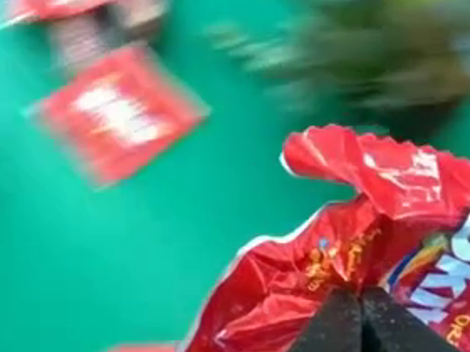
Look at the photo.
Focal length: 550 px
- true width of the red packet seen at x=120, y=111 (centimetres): 7.9
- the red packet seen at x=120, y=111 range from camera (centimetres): 35.5
